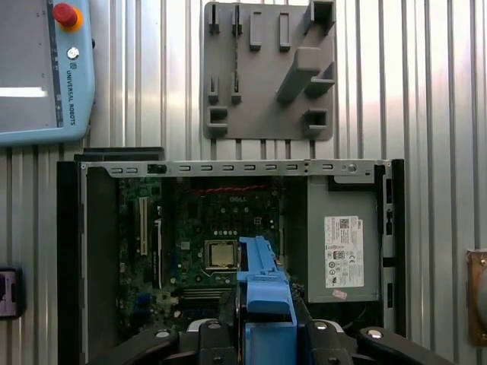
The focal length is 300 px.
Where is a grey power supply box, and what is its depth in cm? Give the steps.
Position in the image: (342, 243)
Edges: (333, 192), (333, 300)
Size in the image = 300 - 192 = 108 px
Physical size ≈ 11.9 cm
Depth = focal length * physical size / size in the image = 300 * 11.9 / 108 = 33.1 cm
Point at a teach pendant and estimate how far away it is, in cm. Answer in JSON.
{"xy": [38, 68], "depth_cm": 43.7}
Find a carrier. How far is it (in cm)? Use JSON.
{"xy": [262, 282], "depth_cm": 14.2}
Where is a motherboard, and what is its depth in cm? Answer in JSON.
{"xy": [221, 243], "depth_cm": 45.7}
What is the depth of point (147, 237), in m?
0.444
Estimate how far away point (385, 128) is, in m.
0.493
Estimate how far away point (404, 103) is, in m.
0.496
